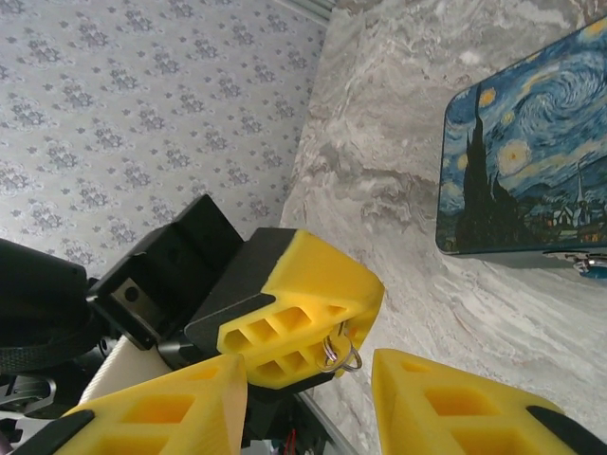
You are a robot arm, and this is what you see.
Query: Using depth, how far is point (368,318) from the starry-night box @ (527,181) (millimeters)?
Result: 155 millimeters
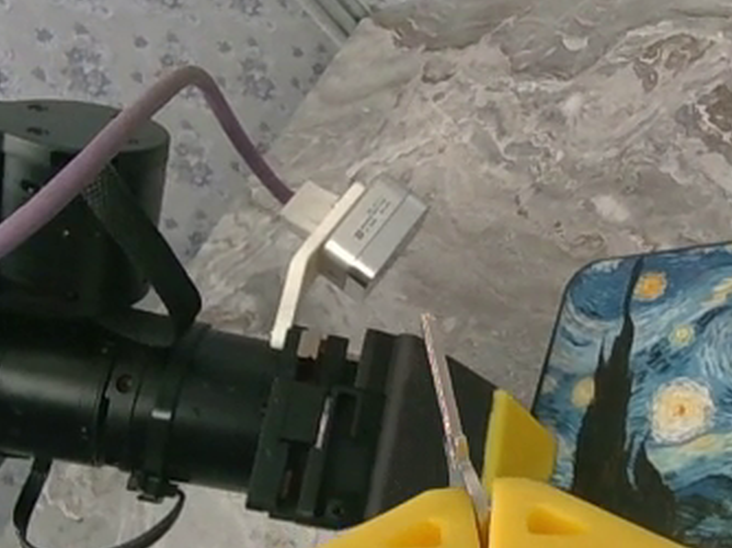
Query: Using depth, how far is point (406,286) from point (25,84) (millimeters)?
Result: 421 millimeters
